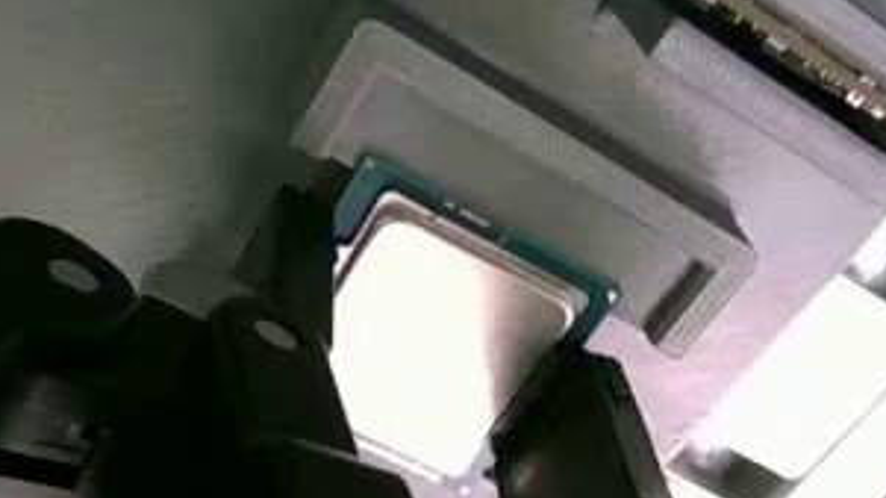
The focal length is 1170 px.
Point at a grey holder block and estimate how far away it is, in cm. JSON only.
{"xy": [407, 98], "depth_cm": 13.6}
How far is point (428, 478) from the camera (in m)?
0.161
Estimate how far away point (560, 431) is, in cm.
14.9
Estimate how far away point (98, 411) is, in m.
0.109
